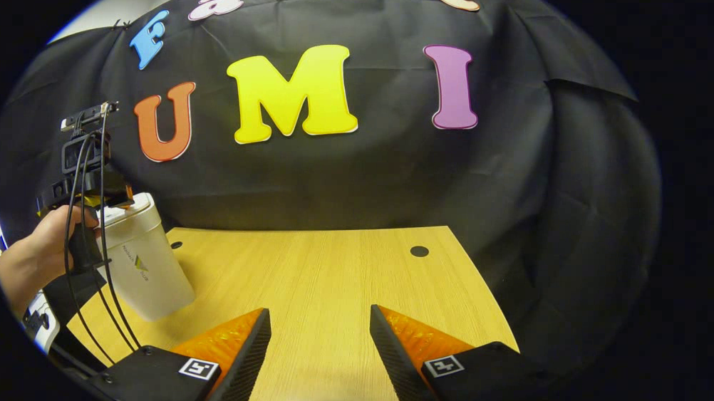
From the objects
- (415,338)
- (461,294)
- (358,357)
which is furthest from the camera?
(461,294)

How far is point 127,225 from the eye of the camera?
258 mm

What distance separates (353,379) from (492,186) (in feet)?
2.379

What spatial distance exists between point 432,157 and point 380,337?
0.611 m

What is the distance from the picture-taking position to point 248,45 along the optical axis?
1.567 ft

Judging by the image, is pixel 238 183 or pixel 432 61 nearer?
pixel 432 61

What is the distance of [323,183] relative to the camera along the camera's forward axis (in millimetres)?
672

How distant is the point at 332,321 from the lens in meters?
0.405

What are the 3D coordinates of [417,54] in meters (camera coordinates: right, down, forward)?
(0.194, -0.468, 0.507)

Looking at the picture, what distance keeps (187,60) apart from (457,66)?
0.840 m

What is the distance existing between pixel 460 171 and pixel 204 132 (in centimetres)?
81.7

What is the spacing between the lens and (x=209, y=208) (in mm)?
693

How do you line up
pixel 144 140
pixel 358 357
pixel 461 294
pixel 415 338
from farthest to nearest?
pixel 144 140 > pixel 461 294 > pixel 358 357 > pixel 415 338

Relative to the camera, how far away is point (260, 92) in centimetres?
54.0

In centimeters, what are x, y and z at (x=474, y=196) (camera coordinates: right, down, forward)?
(39.7, -1.7, 69.7)

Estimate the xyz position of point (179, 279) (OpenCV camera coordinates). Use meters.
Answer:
(-0.401, 0.208, 0.378)

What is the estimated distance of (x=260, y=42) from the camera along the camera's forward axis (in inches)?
18.88

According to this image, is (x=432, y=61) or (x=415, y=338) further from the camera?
(x=432, y=61)

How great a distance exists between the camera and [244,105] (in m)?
0.552

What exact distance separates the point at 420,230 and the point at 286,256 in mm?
451

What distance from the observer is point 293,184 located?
67.0cm

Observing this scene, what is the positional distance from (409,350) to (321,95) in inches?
24.80

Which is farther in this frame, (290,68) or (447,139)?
(447,139)
